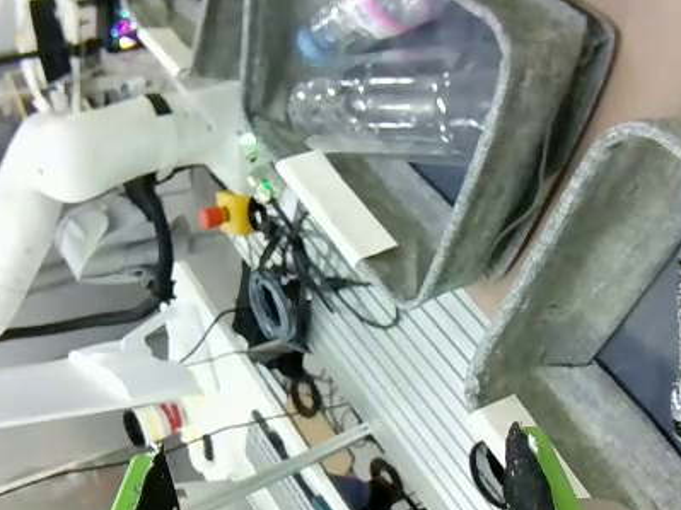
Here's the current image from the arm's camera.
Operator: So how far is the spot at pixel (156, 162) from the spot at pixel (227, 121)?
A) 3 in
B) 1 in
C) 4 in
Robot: C)
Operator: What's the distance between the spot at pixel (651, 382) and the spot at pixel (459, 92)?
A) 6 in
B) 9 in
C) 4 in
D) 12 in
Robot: B)
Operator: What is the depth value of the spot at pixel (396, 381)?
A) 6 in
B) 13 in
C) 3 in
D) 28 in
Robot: D)
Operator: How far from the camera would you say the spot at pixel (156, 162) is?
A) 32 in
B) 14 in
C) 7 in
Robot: A)
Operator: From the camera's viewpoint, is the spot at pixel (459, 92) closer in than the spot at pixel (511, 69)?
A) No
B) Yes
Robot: A)
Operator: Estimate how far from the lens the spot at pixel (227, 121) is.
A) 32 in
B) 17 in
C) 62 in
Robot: A)
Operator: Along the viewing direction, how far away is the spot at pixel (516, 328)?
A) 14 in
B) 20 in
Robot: A)
